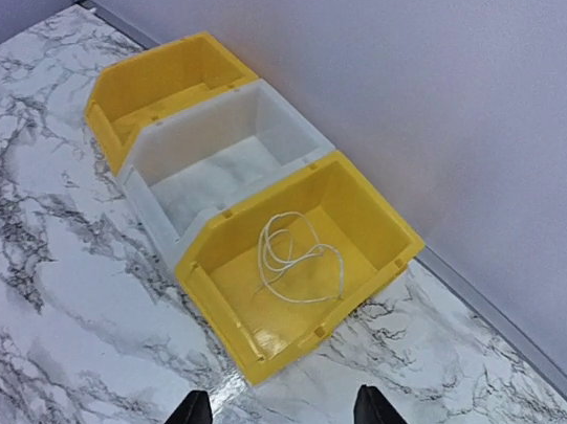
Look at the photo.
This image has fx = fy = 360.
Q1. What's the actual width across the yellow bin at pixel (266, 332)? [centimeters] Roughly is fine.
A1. 12 centimeters.

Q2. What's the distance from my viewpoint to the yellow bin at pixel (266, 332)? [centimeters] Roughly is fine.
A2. 32 centimeters.

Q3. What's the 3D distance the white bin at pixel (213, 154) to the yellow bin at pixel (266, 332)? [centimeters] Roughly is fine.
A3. 21 centimeters.

